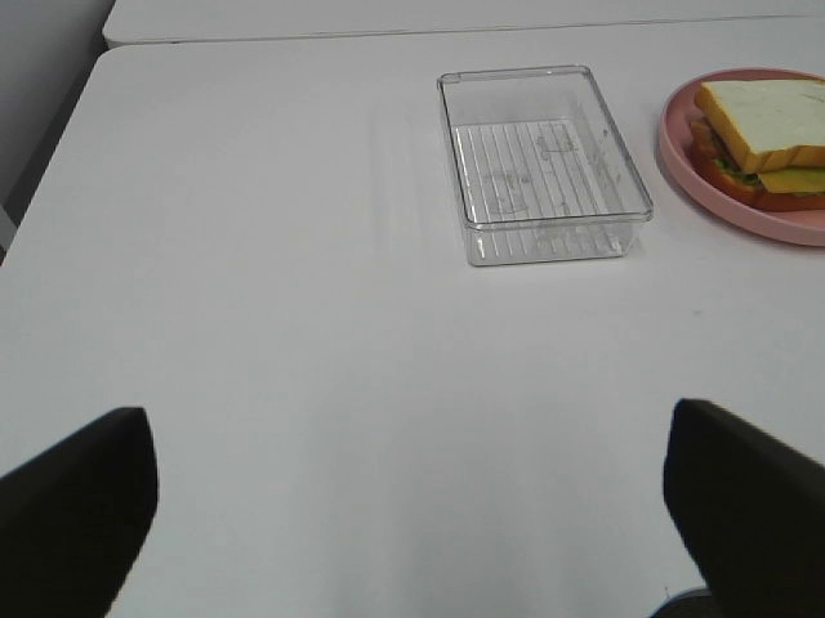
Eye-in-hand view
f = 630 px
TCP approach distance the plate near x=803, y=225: 0.338 m
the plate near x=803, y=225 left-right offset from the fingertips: right by 0.286 m
